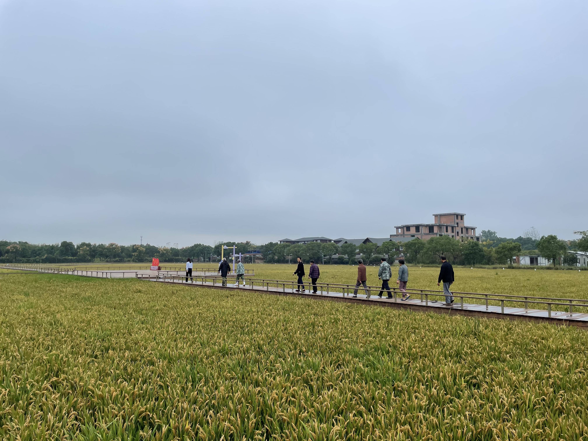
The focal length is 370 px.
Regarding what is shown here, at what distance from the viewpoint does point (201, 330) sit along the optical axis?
33.8ft

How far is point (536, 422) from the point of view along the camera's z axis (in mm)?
4492

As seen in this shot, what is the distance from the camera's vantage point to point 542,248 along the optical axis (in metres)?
69.8

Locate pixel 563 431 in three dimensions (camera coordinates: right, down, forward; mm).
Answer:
(3189, 2491, 4414)

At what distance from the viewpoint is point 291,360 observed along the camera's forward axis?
23.4 feet

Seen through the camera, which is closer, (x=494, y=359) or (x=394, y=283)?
(x=494, y=359)

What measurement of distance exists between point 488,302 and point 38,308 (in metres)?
19.6

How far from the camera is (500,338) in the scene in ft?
29.1

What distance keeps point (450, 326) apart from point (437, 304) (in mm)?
4291

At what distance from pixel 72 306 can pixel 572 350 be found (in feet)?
55.1

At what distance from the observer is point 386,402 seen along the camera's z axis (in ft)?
17.3

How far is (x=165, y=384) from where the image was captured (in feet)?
19.9

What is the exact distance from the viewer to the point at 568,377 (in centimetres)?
623

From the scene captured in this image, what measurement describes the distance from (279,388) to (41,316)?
35.4 feet

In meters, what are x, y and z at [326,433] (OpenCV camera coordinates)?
(0.38, 2.47, 4.31)

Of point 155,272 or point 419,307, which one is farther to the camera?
point 155,272

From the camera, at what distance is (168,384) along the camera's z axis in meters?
6.01

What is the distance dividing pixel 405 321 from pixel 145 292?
16.0 meters

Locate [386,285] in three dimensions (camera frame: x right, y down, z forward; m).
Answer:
(4.21, 2.94, 16.91)

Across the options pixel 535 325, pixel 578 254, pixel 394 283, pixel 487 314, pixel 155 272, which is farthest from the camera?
pixel 578 254

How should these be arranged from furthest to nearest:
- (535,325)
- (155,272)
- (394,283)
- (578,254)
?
(578,254) > (155,272) > (394,283) > (535,325)

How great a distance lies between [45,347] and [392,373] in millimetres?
7561

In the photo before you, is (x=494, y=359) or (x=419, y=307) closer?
(x=494, y=359)
